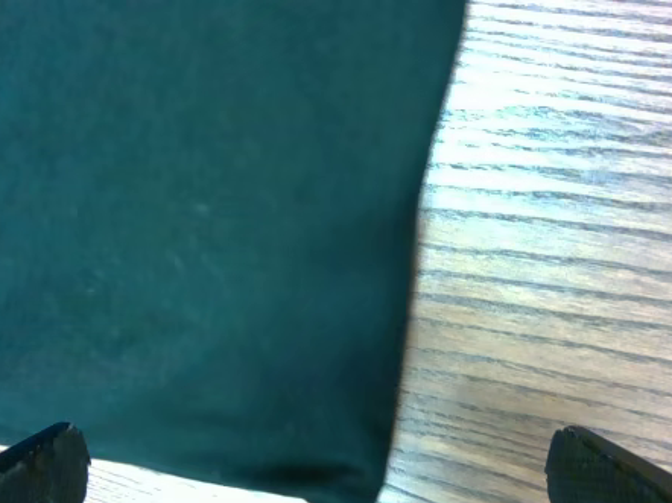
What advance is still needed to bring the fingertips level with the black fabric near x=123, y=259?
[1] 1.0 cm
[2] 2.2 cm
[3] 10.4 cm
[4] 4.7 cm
3
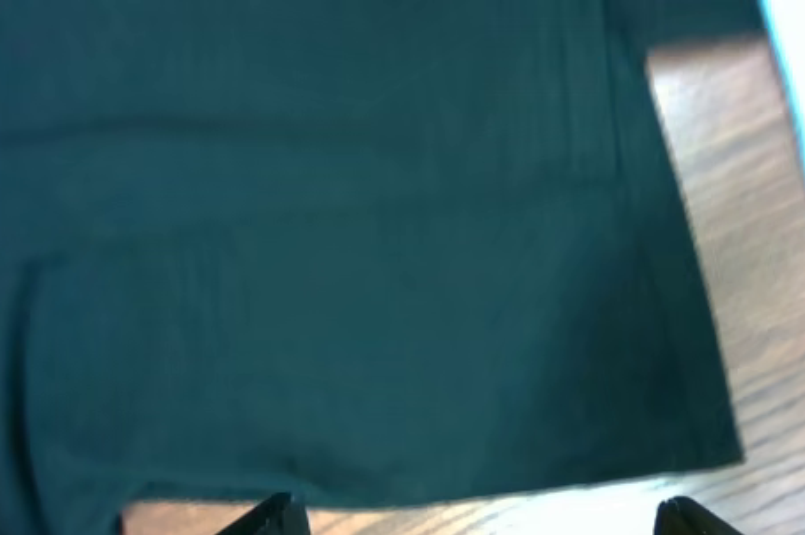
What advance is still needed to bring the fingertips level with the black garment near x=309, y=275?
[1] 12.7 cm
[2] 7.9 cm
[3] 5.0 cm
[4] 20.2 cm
4
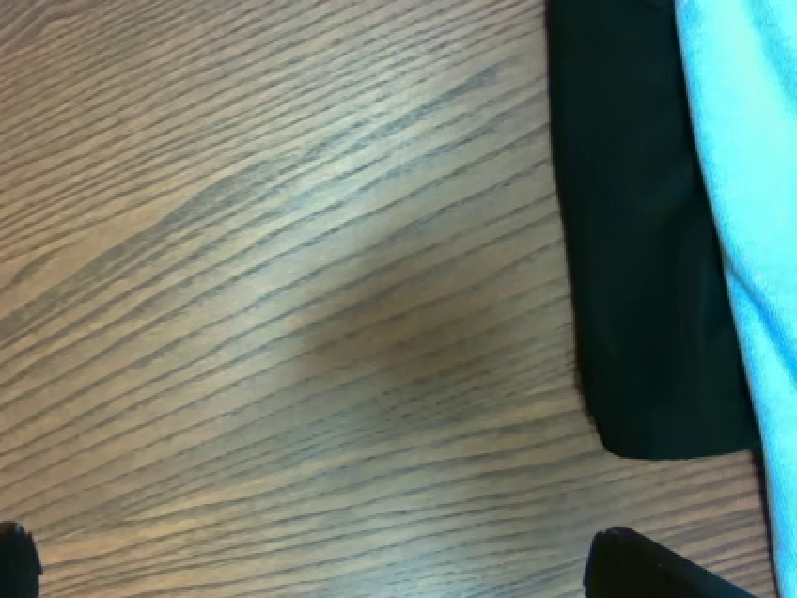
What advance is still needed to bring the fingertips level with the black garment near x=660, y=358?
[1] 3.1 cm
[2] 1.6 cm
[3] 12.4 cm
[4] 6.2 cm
3
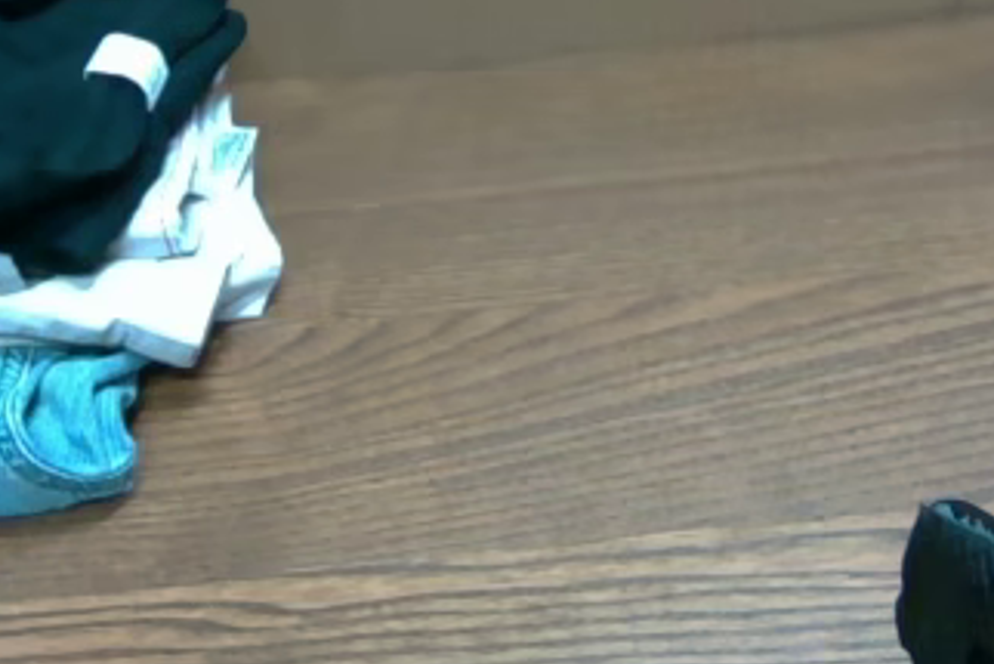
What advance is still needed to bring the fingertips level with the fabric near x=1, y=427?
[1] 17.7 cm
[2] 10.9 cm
1
